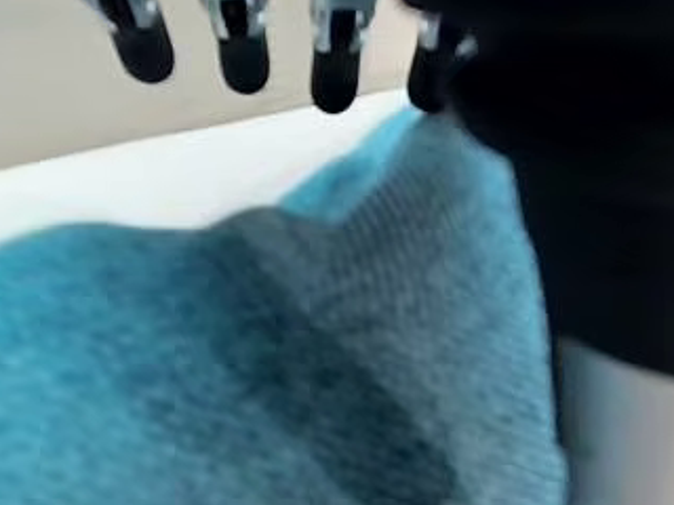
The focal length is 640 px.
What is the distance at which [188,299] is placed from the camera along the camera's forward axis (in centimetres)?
12.4

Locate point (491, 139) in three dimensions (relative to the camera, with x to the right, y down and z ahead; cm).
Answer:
(1.4, -1.0, 5.6)

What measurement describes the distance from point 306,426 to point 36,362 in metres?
0.050

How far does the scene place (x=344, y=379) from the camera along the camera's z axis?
125 millimetres

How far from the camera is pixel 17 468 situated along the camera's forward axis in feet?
0.361

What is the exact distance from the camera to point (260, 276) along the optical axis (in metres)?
0.128

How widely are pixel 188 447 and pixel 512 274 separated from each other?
0.072 meters

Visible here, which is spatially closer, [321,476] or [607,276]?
[607,276]

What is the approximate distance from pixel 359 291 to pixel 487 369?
2.9 cm

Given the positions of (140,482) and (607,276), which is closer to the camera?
(607,276)

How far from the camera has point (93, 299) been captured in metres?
0.117

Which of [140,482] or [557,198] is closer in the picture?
[557,198]

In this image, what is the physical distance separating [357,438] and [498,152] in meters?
0.079

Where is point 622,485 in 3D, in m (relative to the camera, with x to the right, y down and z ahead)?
(0.029, 0.024, 0.068)

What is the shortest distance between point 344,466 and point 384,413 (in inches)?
0.48

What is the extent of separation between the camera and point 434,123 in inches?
5.74

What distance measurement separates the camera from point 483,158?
0.138m

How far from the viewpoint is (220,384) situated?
120mm

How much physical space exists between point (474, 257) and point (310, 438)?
4.9 centimetres

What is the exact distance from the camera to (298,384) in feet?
0.402

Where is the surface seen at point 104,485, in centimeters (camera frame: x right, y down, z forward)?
(-4.0, 4.0, 11.2)
